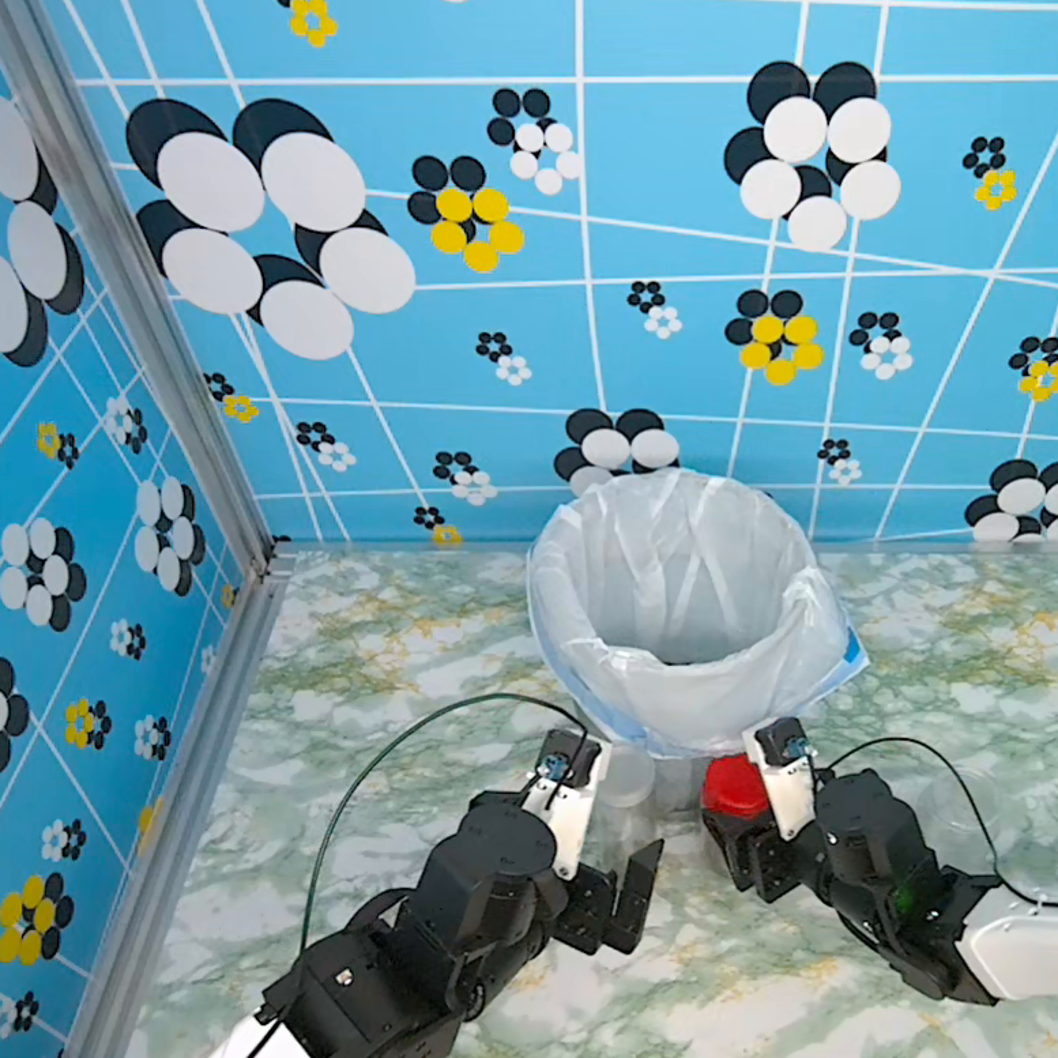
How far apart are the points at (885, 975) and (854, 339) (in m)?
0.637
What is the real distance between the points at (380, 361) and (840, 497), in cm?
55.3
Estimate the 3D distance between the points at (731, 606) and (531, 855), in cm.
48.5
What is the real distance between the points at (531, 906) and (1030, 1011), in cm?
52.7
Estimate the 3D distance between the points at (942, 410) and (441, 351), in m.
0.554
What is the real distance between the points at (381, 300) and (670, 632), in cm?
44.8
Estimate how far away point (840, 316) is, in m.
1.038
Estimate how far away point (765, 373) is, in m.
1.096
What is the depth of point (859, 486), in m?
1.206
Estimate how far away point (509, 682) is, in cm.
110.4
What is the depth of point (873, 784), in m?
0.716
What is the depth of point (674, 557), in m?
0.972
